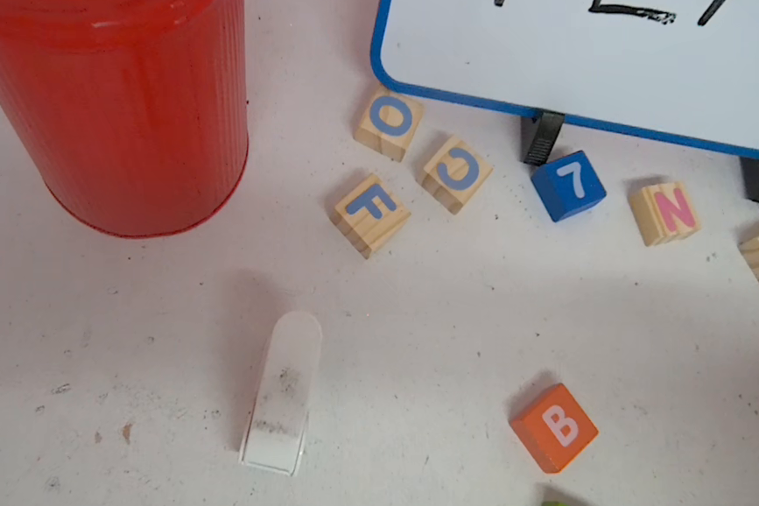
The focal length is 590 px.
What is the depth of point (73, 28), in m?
0.16
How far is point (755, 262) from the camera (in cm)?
35.1
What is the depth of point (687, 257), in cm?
34.7
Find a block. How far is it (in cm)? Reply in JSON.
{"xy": [554, 425], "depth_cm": 29.0}
